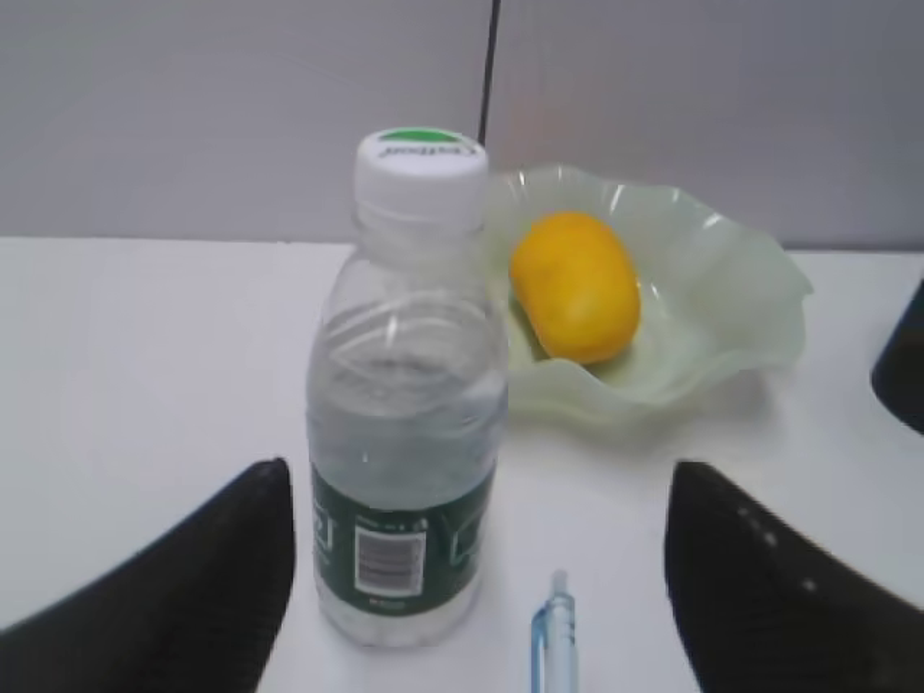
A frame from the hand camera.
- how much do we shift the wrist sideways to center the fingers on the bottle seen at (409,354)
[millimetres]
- Left 16 millimetres.
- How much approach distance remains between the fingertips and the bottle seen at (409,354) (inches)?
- 2.6 inches.
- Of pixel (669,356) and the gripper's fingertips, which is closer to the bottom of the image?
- The gripper's fingertips.
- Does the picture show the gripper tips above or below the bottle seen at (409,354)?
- Below.
